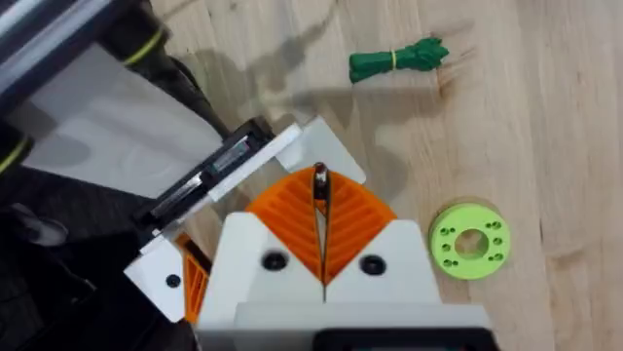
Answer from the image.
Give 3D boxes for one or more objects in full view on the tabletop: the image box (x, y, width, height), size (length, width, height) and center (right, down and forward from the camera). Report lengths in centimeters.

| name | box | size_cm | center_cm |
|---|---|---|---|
| green bundle | [349, 37, 100, 47] | [10.0, 3.1, 2.2] | [9.0, -12.2, 37.6] |

